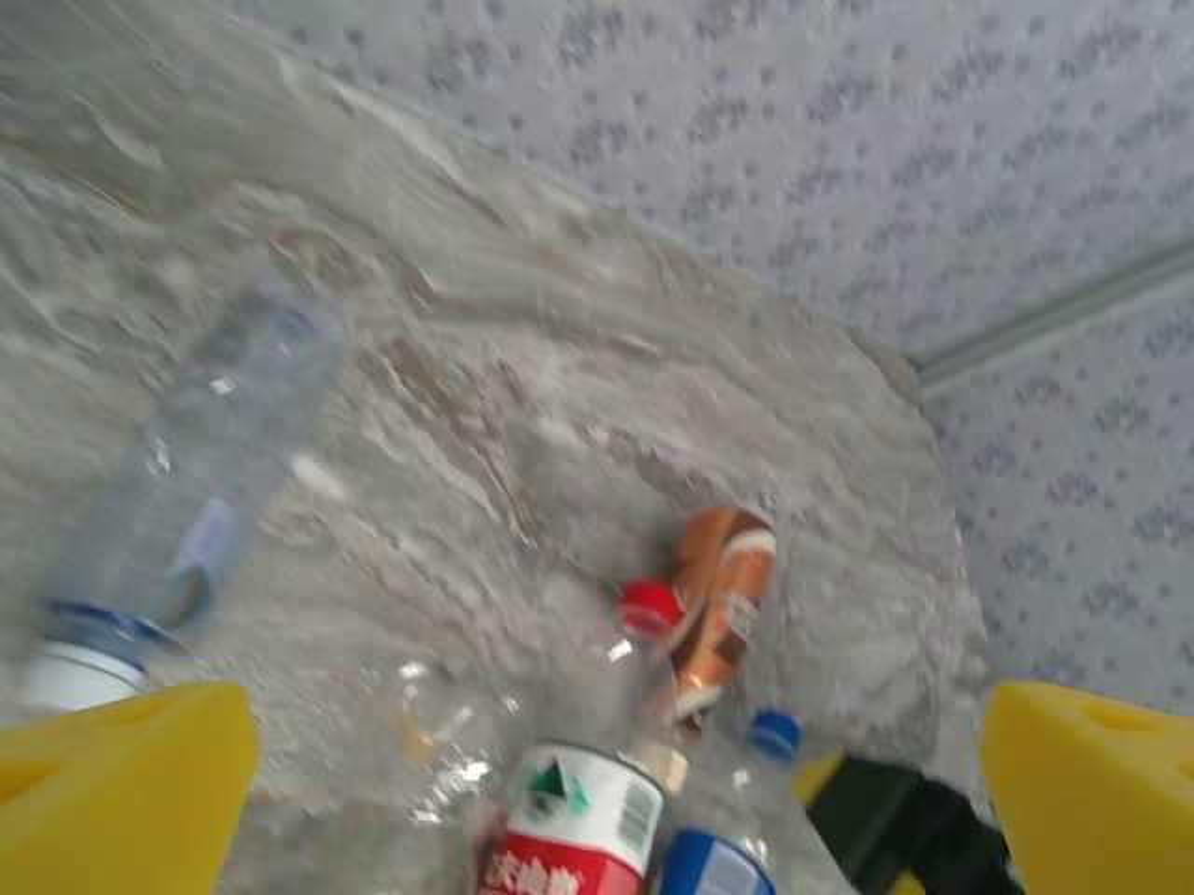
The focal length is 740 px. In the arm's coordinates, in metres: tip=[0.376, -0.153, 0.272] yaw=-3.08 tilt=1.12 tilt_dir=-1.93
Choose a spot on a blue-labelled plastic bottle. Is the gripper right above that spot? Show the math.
Blue-labelled plastic bottle: at (135, 578)
Going straight down, the gripper lands at: (170, 809)
Offset right in the picture ≈ -0.034 m
Offset up in the picture ≈ 0.080 m
Picture right, in the arm's axes = (cos(yaw), sin(yaw)) = (cos(-3.08), sin(-3.08)) = (-0.998, -0.062)
Picture up, in the arm's axes = (-sin(yaw), cos(yaw)) = (0.062, -0.998)
Move = offset right · picture right + offset up · picture up = -0.034 · (-0.998, -0.062) + 0.080 · (0.062, -0.998) = (0.039, -0.078) m
Goal = tip + move = (0.376, -0.153) + (0.039, -0.078) = (0.415, -0.231) m
Length of the move = √(0.039² + (-0.078)²) = 0.087 m
Lined up (within 0.02 m)? 0.087 ≥ 0.02, so no
